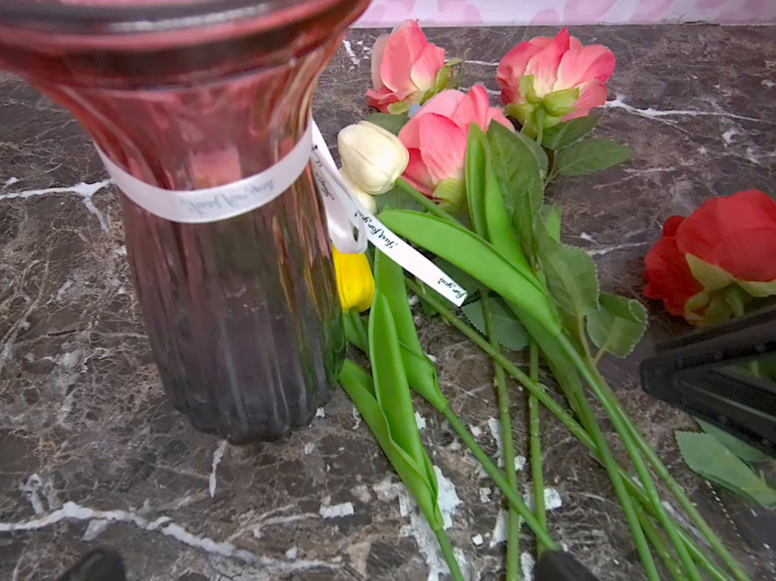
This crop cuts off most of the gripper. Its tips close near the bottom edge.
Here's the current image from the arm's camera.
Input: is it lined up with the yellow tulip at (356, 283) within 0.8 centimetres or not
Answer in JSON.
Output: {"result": false}
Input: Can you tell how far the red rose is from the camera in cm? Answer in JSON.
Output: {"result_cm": 25.4}
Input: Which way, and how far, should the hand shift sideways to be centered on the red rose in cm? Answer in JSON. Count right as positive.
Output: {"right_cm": 24.0}
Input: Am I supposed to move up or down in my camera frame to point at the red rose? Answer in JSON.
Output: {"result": "up"}
